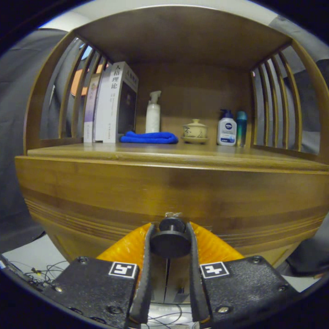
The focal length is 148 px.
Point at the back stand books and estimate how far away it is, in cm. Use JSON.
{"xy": [109, 103], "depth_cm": 31.2}
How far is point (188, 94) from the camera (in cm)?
44.5
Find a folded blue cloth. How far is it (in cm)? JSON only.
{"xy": [149, 137], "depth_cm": 35.0}
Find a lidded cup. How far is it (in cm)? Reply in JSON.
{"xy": [194, 131], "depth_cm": 39.9}
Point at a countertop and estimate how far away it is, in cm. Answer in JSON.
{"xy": [173, 157], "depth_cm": 15.9}
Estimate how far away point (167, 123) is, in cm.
47.6
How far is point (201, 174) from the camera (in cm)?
14.8
